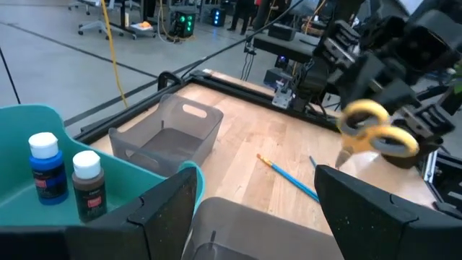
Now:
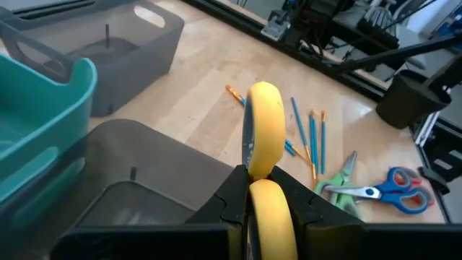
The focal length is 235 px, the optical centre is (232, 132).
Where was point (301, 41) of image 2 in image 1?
[306, 106]
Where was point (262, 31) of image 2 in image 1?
[273, 102]
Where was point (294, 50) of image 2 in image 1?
[301, 113]
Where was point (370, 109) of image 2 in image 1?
[377, 154]
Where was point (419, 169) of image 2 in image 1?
[433, 204]
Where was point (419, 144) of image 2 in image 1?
[427, 180]
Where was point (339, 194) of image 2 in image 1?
hidden
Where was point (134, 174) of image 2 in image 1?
[214, 236]
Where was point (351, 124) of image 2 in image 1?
[364, 171]
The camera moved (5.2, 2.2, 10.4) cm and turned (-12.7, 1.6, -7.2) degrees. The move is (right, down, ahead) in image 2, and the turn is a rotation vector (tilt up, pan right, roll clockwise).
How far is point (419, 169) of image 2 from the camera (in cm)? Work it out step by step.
Match in image 1: (433, 204)
Lens distortion: small
Corrected for the turn = (433, 204) rotated by (12.7, -1.6, 7.2) degrees = (406, 171)
Shift in x = 406 - 419 = -13 px
Pixels from centre = 406 - 232 = 174 px
Depth = (focal length * move right - pixels from centre * move ahead) / shift = (235 * 5.2 - 174 * 10.4) / (-13) = (1222 - 1809.6) / (-13) = -587.6 / (-13) = 45.2 cm
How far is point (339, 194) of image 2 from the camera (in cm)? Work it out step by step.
Match in image 1: hidden, so can't triangulate
Depth by eye ~ 32.6 cm
